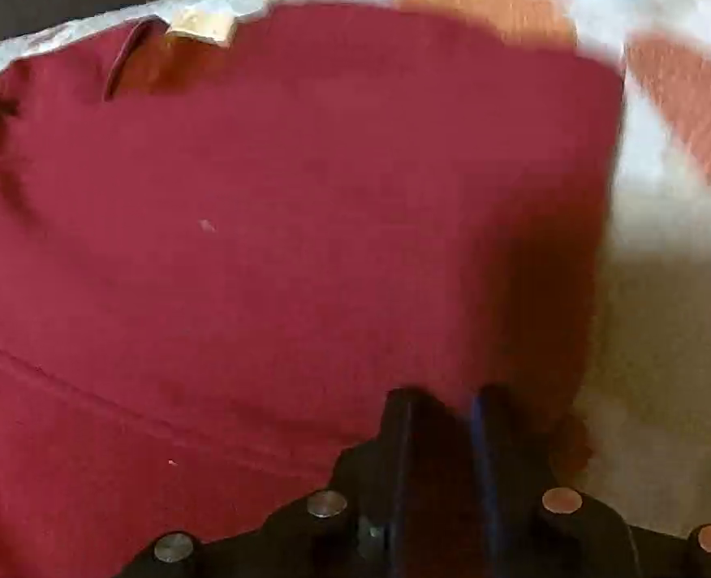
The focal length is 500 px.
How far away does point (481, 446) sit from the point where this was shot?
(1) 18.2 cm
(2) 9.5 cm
2

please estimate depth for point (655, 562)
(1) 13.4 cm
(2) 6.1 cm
2

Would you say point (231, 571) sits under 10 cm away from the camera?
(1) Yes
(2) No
1

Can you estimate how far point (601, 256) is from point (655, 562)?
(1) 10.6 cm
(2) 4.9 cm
1

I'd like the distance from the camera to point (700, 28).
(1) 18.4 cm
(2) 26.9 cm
1

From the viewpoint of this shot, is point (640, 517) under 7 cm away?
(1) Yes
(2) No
2

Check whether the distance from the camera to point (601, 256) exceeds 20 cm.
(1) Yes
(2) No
2

